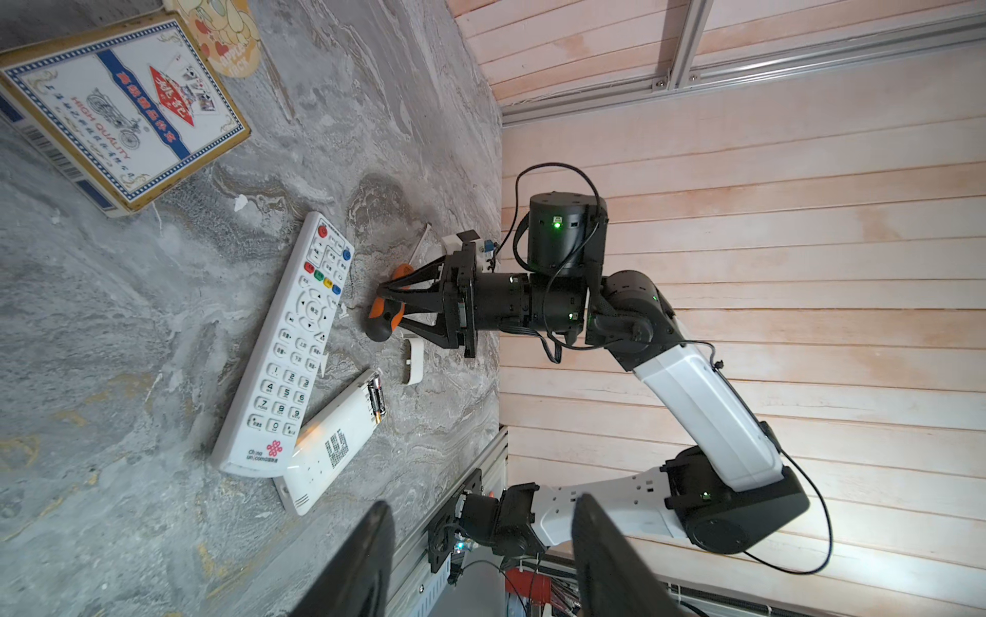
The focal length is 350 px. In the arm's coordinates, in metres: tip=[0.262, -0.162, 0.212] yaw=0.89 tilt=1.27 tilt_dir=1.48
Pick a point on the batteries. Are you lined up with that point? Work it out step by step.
Batteries: pixel (376, 397)
Going straight down, the gripper lands at: (79, 450)
Gap right in the picture ≈ 0.210 m
Gap up in the picture ≈ -0.001 m
Picture right, in the arm's axes = (cos(yaw), sin(yaw)) = (cos(0.89), sin(0.89)) = (0.629, 0.777)
Picture up, in the arm's axes = (-sin(yaw), cos(yaw)) = (-0.777, 0.629)
Move = gap right × picture right + gap up × picture up = 0.210 × (0.629, 0.777) + (-0.001) × (-0.777, 0.629) = (0.133, 0.163) m
New position = tip + move = (0.262, -0.162) + (0.133, 0.163) = (0.395, 0.001) m
Distance to move = √(0.133² + 0.163²) = 0.210 m
Lined up (within 0.02 m)? 0.210 ≥ 0.02, so no
